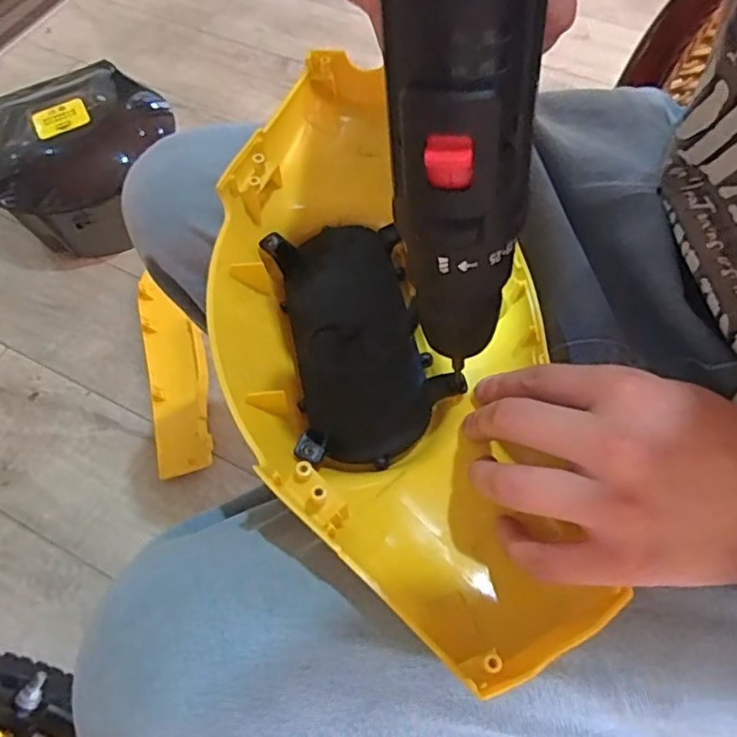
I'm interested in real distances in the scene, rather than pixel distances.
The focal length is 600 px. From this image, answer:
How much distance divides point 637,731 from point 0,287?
3.468 feet

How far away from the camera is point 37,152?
0.936 m

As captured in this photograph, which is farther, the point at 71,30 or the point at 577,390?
the point at 71,30

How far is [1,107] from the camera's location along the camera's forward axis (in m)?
0.945

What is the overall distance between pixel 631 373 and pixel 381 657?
160 millimetres

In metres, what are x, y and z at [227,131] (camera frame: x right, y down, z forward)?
(-0.100, -0.167, 0.423)

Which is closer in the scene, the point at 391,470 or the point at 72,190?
the point at 391,470

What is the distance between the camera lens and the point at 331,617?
0.266 m

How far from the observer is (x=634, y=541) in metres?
0.229

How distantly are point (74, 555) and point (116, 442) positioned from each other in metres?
0.154

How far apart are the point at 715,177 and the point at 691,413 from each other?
0.556ft

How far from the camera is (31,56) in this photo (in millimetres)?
1244

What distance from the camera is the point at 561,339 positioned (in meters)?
0.354

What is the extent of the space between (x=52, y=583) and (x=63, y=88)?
2.490ft

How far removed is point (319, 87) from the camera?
16.21 inches

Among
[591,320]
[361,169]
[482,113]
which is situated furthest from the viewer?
[361,169]

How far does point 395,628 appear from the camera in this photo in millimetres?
266

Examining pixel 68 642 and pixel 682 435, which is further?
pixel 68 642

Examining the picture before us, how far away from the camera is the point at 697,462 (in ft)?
0.738

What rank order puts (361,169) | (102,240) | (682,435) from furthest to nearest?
(102,240) > (361,169) > (682,435)

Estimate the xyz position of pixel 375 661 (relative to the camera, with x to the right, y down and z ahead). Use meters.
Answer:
(0.003, 0.127, 0.260)

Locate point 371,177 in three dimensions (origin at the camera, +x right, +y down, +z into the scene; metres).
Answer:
(0.002, -0.130, 0.409)

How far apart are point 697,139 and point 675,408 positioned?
173 millimetres
